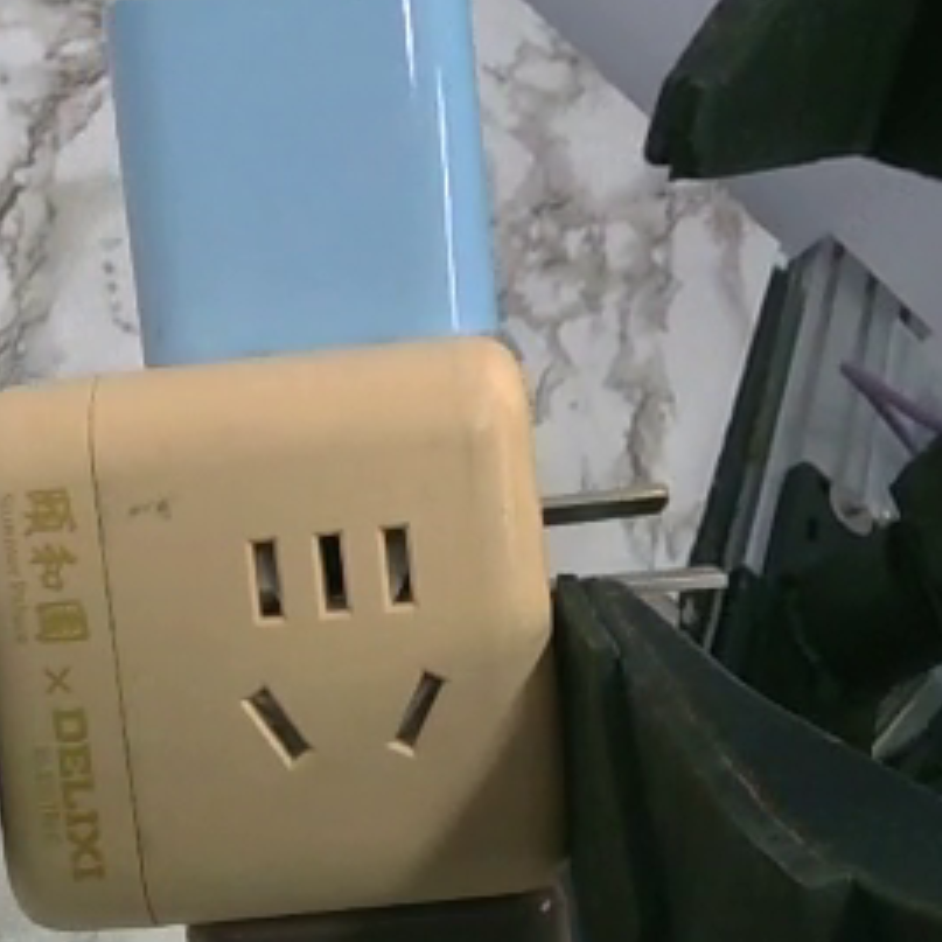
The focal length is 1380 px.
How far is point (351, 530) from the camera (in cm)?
13.1
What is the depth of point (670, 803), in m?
0.104
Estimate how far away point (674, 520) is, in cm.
60.9
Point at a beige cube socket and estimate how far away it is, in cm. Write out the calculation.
Pixel: (257, 576)
Edges: (236, 364), (293, 911)
Span in pixels = sqrt((293 - 236)^2 + (911 - 364)^2) = 550 px
Physical span: about 5.4 cm
Distance = focal length * physical span / span in pixels = 1380 * 5.4 / 550 = 13.5 cm
